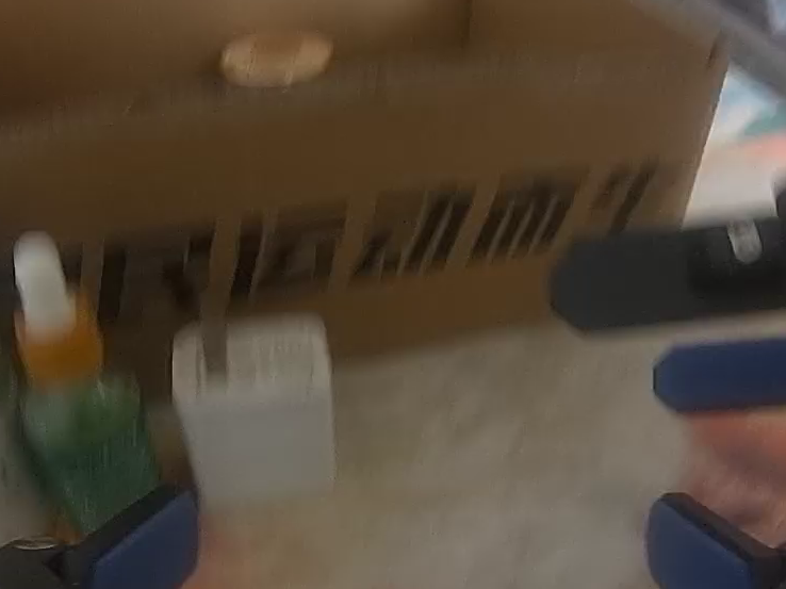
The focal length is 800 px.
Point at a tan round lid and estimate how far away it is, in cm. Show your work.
Location: (278, 56)
Edges: (218, 60), (331, 60)
Size in pixels = 331 - 218 = 113 px
Real size ≈ 5.5 cm
Depth = focal length × real size / size in pixels = 800 × 5.5 / 113 = 38.9 cm
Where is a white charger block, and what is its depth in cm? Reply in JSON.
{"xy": [257, 406], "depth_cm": 20.5}
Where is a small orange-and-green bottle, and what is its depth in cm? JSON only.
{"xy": [81, 401], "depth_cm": 18.1}
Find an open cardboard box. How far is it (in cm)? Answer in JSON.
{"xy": [315, 251], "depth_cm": 23.7}
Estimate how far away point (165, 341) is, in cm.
23.9
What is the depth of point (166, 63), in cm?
38.2
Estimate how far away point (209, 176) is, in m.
0.21
